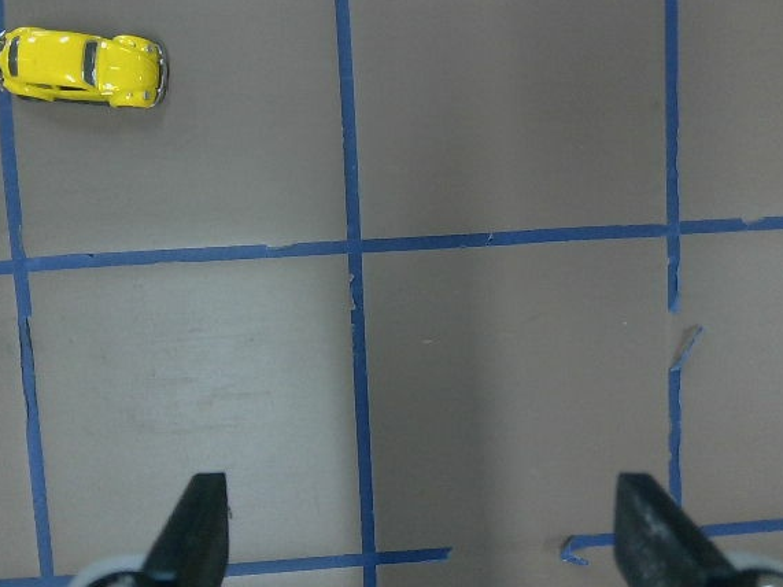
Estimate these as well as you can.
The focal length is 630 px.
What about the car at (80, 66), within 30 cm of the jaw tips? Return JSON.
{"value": false}

